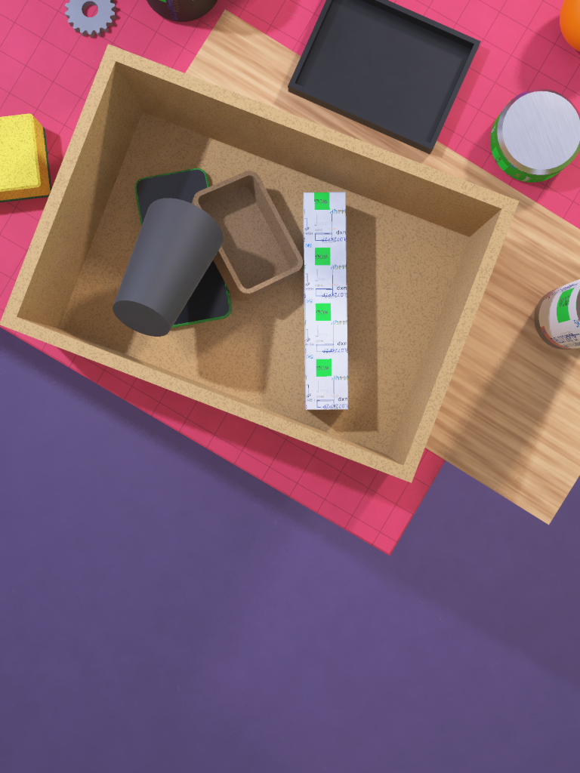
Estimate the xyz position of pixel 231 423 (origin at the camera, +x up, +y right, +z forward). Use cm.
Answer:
(-3.8, -6.0, 76.5)

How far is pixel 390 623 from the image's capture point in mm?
1507

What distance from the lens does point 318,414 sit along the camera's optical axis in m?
0.76

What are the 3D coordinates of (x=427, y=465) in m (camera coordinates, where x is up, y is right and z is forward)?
(-0.080, 0.140, 0.764)

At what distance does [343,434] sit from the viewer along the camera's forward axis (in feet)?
2.50

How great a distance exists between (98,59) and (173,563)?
3.328 ft

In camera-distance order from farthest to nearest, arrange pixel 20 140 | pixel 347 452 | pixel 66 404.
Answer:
pixel 66 404
pixel 20 140
pixel 347 452

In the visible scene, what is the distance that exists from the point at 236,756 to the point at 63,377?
0.84 m

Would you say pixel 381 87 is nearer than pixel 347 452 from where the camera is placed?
No

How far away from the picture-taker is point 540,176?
29.12 inches

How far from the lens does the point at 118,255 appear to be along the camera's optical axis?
30.03 inches

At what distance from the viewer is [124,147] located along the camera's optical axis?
753mm

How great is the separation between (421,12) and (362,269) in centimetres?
27.2

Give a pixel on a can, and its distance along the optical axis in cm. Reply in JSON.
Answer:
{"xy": [535, 135], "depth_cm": 73.2}

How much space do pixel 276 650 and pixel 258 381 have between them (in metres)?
0.92

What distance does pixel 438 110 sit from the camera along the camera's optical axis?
2.505 ft

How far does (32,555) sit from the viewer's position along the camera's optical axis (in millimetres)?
1509
